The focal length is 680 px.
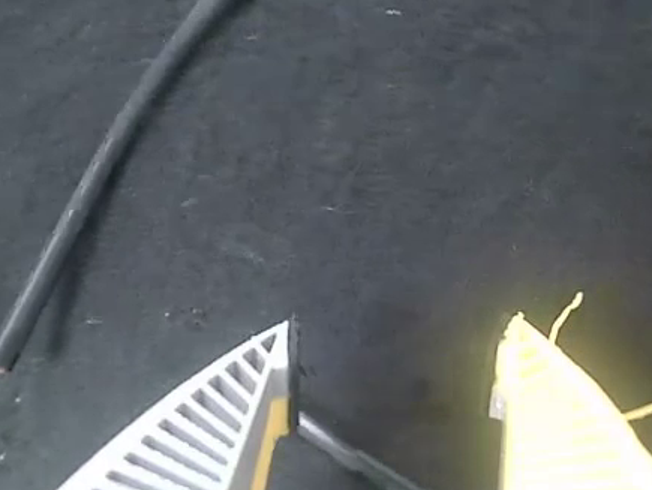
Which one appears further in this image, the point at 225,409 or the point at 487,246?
the point at 487,246

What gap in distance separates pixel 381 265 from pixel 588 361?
49 mm

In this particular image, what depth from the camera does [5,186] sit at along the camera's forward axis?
16.3 centimetres

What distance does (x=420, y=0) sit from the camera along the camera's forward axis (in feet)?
0.532

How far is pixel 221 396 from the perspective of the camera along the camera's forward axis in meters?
0.107

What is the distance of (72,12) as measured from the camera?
0.169 meters

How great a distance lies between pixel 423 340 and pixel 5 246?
0.097 m

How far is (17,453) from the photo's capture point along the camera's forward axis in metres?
0.152

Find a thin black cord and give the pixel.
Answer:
(381, 474)

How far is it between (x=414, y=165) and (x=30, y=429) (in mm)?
103

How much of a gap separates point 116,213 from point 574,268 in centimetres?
10.4

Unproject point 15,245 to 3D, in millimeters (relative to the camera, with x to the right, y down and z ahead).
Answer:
(-71, 0, 161)

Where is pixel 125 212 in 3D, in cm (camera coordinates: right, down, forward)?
(-4.6, -0.8, 15.9)

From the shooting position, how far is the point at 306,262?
153 millimetres

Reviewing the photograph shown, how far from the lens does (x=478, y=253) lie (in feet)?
0.493

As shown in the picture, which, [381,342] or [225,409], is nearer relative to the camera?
[225,409]

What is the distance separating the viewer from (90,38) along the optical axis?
0.167 metres
